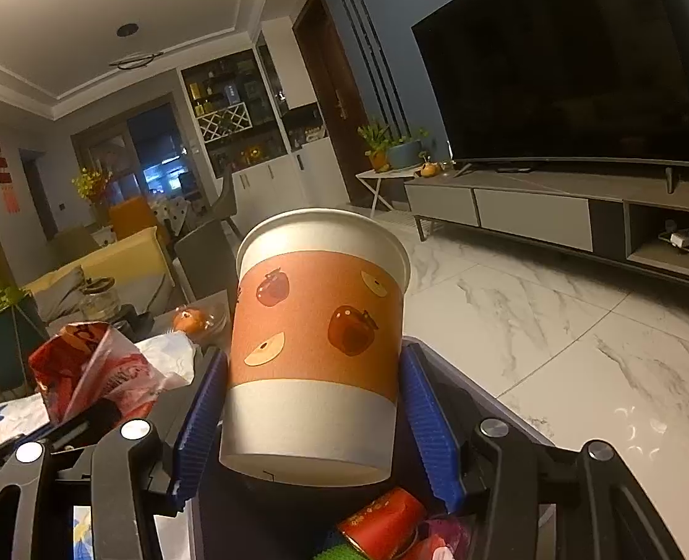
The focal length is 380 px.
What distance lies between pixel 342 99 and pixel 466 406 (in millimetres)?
3908

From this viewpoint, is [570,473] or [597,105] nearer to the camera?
[570,473]

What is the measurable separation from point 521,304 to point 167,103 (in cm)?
458.2

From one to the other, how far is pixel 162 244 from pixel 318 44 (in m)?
2.767

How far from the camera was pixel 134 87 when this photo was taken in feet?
12.604

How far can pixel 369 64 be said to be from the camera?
8.863 feet

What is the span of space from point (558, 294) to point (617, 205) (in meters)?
0.422

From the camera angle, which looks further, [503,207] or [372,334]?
[503,207]

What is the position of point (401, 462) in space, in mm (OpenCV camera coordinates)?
(61, 187, 358)

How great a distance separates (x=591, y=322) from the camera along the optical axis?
1043 millimetres

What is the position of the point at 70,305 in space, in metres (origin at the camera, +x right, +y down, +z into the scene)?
(-1.467, 0.155, 1.669)

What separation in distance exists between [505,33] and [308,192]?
3.474 m

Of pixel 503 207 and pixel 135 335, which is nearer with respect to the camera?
pixel 135 335

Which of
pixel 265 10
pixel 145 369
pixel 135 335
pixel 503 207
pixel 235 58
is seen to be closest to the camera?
pixel 145 369

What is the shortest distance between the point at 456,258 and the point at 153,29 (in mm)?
3700

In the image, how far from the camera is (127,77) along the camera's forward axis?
366.3 cm

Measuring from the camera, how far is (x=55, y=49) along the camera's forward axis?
2298 mm

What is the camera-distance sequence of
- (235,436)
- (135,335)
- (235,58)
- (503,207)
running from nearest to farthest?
1. (235,436)
2. (135,335)
3. (503,207)
4. (235,58)

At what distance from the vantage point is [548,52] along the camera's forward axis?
1160 mm

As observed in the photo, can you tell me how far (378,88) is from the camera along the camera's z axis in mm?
2748

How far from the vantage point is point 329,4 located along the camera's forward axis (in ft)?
8.936

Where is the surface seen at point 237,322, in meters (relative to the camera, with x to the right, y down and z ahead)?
(-0.035, 0.014, 0.122)

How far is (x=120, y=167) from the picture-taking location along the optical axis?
409.6cm
